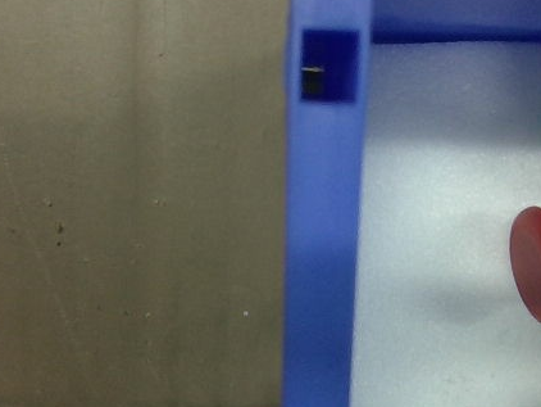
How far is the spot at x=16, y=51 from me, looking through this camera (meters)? 0.225
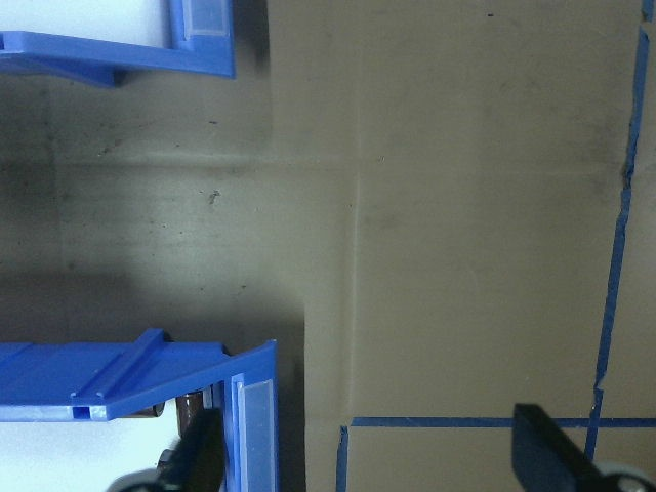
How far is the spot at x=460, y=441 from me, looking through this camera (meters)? 0.451
